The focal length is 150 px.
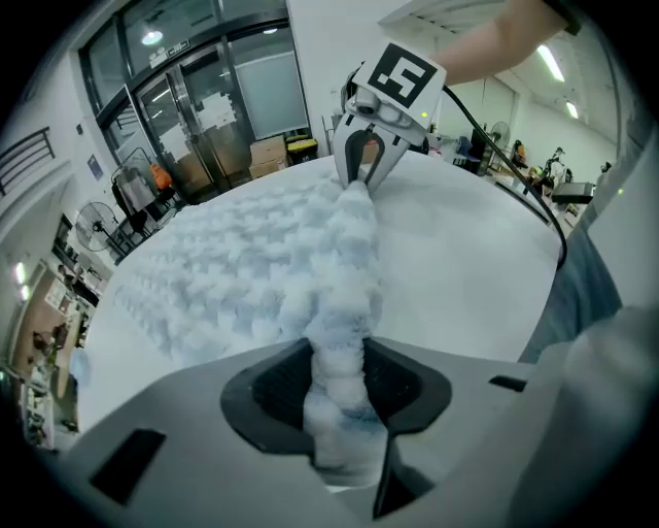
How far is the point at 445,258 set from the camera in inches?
6.11

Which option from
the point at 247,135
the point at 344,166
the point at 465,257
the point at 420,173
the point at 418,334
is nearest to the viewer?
the point at 418,334

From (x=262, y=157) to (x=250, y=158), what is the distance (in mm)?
701

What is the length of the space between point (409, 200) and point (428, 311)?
19.0cm

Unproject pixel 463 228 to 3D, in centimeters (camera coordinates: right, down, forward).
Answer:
(19.0, -4.8, 18.0)

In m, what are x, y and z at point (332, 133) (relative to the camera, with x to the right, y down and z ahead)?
(0.015, -1.726, 1.747)

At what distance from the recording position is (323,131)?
6.395 feet

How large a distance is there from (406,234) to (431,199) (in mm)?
117

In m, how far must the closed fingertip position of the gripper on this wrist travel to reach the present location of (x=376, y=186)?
0.20

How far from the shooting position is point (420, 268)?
5.99 inches

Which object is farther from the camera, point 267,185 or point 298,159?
point 298,159

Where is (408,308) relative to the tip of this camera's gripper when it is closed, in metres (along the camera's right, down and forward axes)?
(0.061, -0.011, 0.018)

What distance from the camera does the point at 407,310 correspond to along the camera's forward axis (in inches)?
4.98

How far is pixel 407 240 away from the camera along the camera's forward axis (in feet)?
0.59

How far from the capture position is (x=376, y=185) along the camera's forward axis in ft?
0.69

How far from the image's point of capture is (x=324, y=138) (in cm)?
201.1

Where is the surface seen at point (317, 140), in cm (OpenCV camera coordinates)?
(-21.7, -197.4, 216.0)

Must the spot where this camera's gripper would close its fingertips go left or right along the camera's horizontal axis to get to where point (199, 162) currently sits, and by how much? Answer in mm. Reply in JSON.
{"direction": "left", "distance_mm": 2272}

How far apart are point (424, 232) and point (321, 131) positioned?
2665mm

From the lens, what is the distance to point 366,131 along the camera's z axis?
6.79 inches

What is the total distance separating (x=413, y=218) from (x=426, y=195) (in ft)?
0.28

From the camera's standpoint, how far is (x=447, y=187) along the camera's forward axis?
0.26 meters

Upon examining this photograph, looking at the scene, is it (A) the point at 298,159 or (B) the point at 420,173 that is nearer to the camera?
(B) the point at 420,173

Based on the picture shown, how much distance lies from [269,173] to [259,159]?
0.32m

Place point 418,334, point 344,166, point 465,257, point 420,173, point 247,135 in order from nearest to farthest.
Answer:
point 418,334 → point 465,257 → point 344,166 → point 420,173 → point 247,135

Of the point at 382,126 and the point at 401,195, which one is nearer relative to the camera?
the point at 382,126
